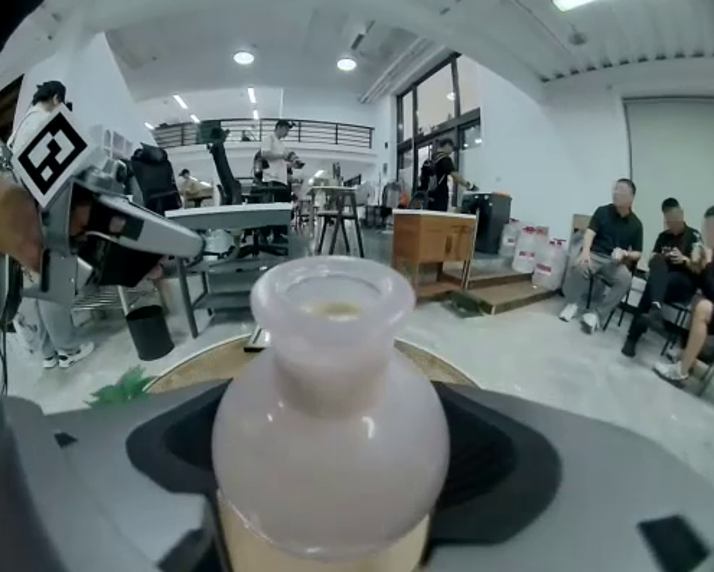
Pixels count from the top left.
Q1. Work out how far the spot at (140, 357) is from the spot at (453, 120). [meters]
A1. 6.16

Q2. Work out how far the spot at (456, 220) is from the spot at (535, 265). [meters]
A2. 1.38

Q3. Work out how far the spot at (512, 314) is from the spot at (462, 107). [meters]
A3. 4.72

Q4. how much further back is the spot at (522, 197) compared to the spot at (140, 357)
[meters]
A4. 1.88

